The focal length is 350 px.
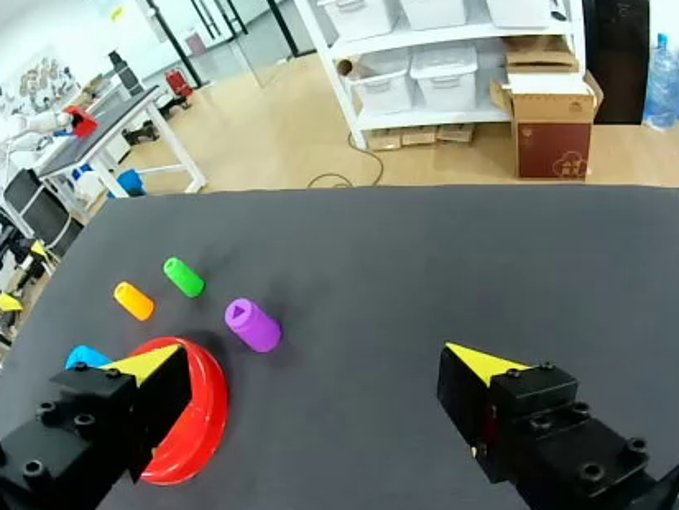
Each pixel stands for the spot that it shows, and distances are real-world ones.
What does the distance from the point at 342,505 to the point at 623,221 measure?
14.61 inches

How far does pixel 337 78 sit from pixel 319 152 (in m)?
0.524

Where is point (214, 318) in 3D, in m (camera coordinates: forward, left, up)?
(0.387, 0.146, -0.076)

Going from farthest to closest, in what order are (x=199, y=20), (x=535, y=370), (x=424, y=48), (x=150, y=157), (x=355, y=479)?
(x=199, y=20)
(x=150, y=157)
(x=424, y=48)
(x=355, y=479)
(x=535, y=370)

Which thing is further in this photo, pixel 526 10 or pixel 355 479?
pixel 526 10

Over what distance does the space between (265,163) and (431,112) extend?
1087 millimetres

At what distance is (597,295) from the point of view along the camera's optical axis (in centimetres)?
24.5

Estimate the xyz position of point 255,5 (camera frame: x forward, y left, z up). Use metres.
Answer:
(3.442, 1.031, 3.102)

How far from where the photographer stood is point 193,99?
12.697 ft

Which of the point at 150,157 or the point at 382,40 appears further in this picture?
the point at 150,157

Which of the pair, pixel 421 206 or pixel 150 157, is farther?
pixel 150 157

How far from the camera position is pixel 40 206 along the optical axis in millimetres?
1650

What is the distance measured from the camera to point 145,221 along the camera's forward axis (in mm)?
598

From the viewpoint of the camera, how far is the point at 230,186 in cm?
211.1

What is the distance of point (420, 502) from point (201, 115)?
3812 mm

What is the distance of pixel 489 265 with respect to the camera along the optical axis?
1.008 feet

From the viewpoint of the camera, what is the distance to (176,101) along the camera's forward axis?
4007mm

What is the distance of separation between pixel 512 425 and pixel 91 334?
58.9cm

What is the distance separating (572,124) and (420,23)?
0.753m

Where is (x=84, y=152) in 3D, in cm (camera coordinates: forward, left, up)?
(142.9, 135.6, 52.4)

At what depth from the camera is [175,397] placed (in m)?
0.093

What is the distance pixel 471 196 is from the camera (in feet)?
1.192

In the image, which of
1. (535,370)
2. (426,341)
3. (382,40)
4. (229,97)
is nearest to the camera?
(535,370)
